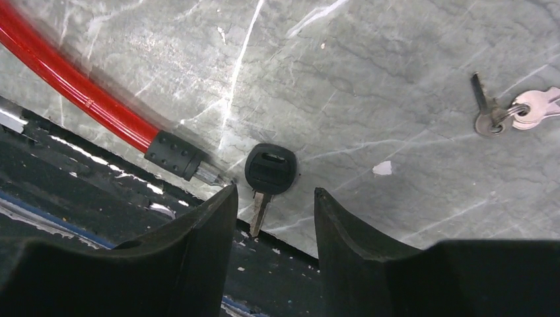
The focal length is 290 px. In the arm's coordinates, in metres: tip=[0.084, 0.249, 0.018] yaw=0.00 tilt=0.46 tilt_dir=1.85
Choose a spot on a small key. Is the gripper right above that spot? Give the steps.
Small key: at (541, 100)
Where the gripper would land: (275, 188)
Offset right in the image ≈ 0.119 m
Offset up in the image ≈ 0.050 m
Image right, in the arm's axes = (cos(yaw), sin(yaw)) = (cos(0.00), sin(0.00)) = (1.000, 0.000)
Image up, in the arm's axes = (-sin(yaw), cos(yaw)) = (0.000, 1.000)
Move = offset right × image right + offset up × image up = 0.119 × (1.000, 0.000) + 0.050 × (0.000, 1.000) = (0.119, 0.050) m
New position = tip + move = (0.084, 0.249) + (0.119, 0.050) = (0.203, 0.299) m
Distance to move = √(0.119² + 0.050²) = 0.129 m
Lined up (within 0.02 m)? 0.129 ≥ 0.02, so no
